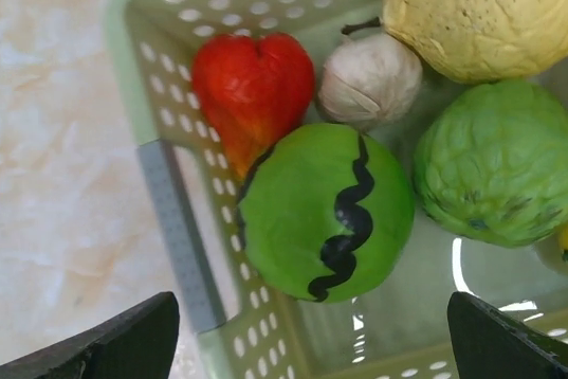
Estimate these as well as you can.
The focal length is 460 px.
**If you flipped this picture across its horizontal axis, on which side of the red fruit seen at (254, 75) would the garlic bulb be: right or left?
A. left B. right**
B

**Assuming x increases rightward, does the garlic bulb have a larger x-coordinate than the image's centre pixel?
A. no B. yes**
B

